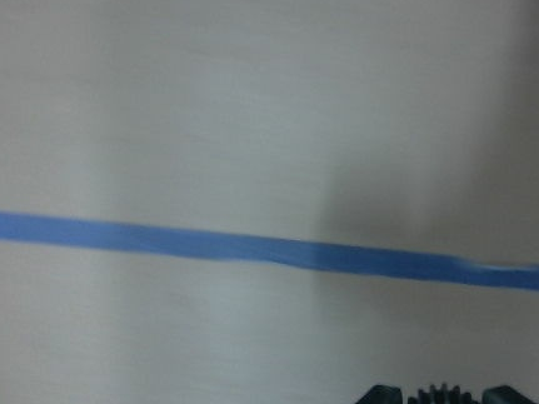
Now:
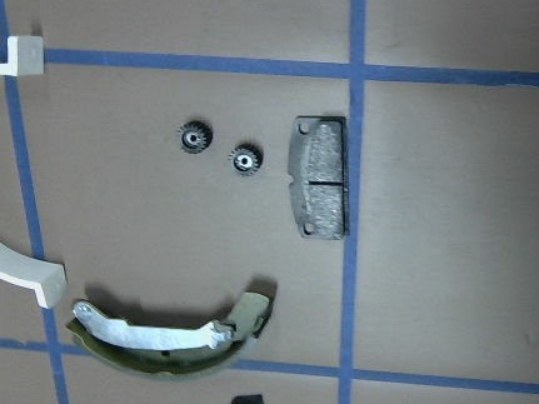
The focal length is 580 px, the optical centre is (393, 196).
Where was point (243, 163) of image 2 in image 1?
out of view
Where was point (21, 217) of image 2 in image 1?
out of view
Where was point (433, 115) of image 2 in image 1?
[99, 307]
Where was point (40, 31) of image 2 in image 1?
out of view
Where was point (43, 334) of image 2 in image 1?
out of view
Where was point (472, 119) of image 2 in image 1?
[173, 317]
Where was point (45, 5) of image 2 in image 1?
out of view
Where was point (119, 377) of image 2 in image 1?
out of view
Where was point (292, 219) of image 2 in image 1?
out of view
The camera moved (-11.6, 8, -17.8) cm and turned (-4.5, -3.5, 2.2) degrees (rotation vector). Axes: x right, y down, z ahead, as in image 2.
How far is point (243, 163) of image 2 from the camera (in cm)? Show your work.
Same point in image 1: out of view, so can't triangulate
Depth ≈ 40.3 cm
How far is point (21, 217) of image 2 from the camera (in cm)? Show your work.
Same point in image 1: out of view, so can't triangulate
Depth ≈ 43.5 cm
